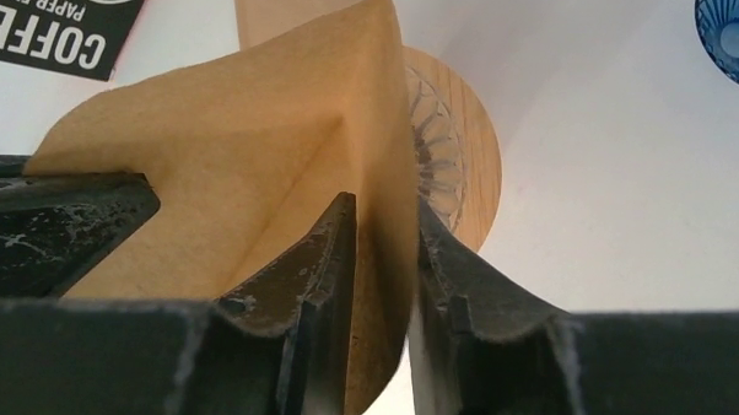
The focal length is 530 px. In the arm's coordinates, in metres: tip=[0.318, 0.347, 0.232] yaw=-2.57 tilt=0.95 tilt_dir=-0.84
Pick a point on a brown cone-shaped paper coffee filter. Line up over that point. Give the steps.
Brown cone-shaped paper coffee filter: at (263, 129)
Where the gripper would land: (450, 179)
Error right in the picture ~ -0.024 m
Error up in the picture ~ 0.019 m
Picture right, in the arm's axes = (cos(yaw), sin(yaw)) = (cos(-2.57), sin(-2.57)) = (-0.841, -0.541)
Picture up, in the arm's axes = (-sin(yaw), cos(yaw)) = (0.541, -0.841)
Move = error right * picture right + error up * picture up = -0.024 * (-0.841, -0.541) + 0.019 * (0.541, -0.841) = (0.030, -0.003) m
Target = tip + move = (0.318, 0.347) + (0.030, -0.003) = (0.348, 0.344) m
Distance to move = sqrt(0.030**2 + (-0.003)**2) = 0.030 m
Lined up before moving (within 0.02 m)? 0.030 >= 0.02, so no
